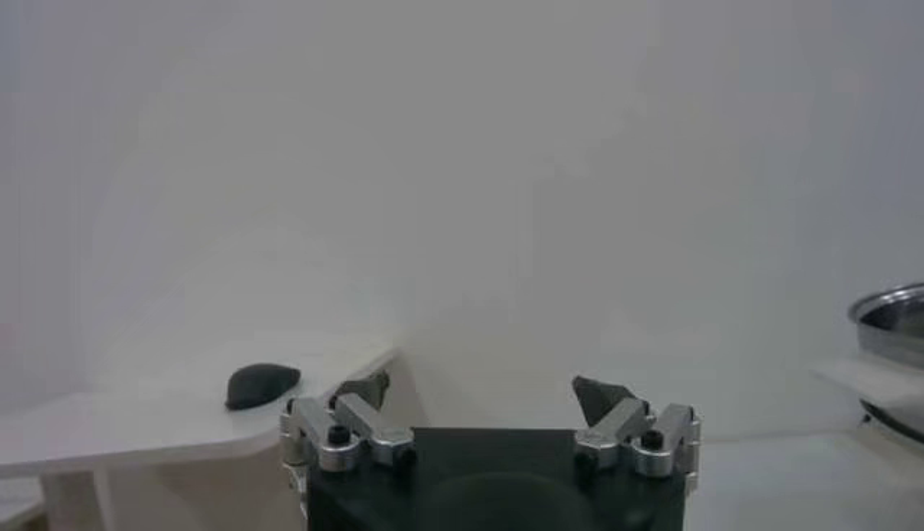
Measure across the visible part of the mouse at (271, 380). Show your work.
True span ≈ 8.4 cm
Edges: (227, 392), (299, 374)
Span in pixels = √((299 - 227)² + (392 - 374)²) = 74 px
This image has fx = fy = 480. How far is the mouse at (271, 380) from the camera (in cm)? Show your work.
Distance from the camera = focal length · true span / span in pixels = 480 · 8.4 / 74 = 54.5 cm
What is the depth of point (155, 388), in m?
0.780
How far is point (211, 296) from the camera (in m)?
0.800
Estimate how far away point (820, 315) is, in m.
0.619
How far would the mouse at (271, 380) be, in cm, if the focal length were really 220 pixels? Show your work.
Distance from the camera = focal length · true span / span in pixels = 220 · 8.4 / 74 = 25.0 cm
